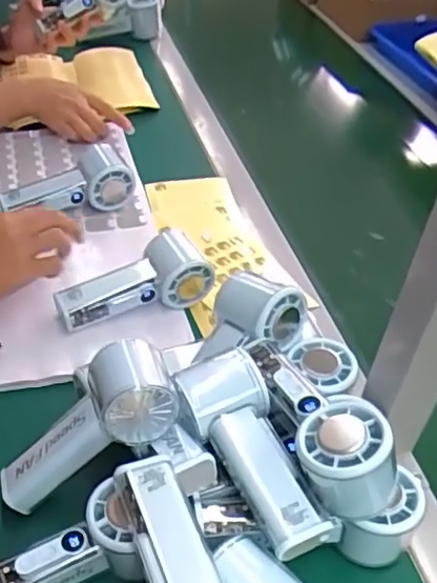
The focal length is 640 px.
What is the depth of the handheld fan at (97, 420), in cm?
46.6
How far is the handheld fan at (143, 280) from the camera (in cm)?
61.8
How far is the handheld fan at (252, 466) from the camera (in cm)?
44.9
